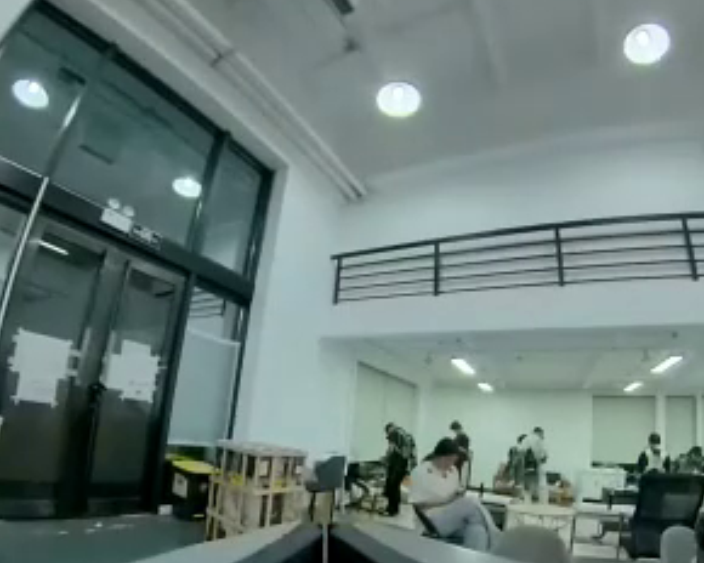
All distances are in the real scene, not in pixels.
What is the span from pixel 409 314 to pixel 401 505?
296.4cm

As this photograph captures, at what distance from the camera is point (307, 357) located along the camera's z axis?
4.764 metres

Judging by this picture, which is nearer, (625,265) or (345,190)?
(625,265)

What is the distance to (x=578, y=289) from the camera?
3.772 m

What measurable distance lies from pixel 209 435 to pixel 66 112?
11.720 feet

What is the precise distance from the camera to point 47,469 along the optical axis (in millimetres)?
2078

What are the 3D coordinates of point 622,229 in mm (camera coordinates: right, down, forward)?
(3136, -702, 3853)

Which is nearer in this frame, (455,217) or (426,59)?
(426,59)

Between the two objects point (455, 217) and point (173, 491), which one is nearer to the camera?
point (173, 491)

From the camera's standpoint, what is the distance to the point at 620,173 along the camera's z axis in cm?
412.8

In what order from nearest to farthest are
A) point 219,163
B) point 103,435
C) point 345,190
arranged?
point 103,435, point 219,163, point 345,190

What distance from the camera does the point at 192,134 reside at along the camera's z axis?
4105mm

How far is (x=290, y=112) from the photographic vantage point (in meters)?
4.443

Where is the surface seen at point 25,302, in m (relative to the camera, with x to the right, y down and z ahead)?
(-2.509, 0.060, 2.232)

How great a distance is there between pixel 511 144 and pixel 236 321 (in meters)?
4.420

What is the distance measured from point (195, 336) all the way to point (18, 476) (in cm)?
218.7

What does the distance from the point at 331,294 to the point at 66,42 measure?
4.452m

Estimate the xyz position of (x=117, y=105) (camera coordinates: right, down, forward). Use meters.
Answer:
(-2.303, -1.878, 3.222)

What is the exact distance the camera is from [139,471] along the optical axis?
2.775m

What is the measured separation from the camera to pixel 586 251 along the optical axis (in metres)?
3.949

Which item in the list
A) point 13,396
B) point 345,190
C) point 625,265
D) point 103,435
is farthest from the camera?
point 345,190

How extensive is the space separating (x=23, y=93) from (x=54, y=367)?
2382 mm

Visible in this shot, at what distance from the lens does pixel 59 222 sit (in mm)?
2571
